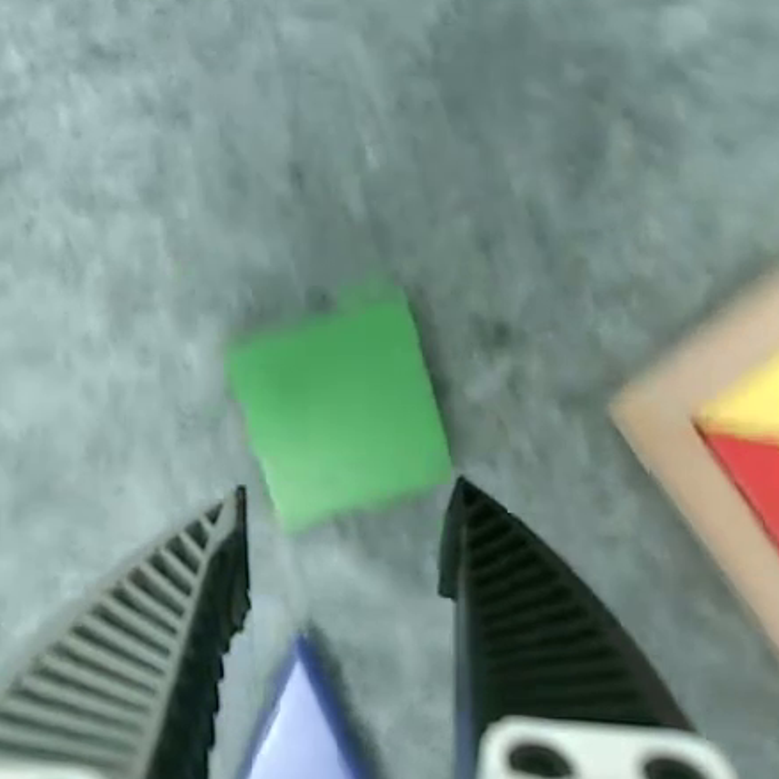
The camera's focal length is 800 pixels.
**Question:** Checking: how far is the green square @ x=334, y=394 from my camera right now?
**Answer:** 16.7 cm

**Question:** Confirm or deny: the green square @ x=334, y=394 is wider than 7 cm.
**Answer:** No

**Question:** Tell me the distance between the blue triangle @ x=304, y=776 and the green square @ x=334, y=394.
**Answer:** 8.5 cm

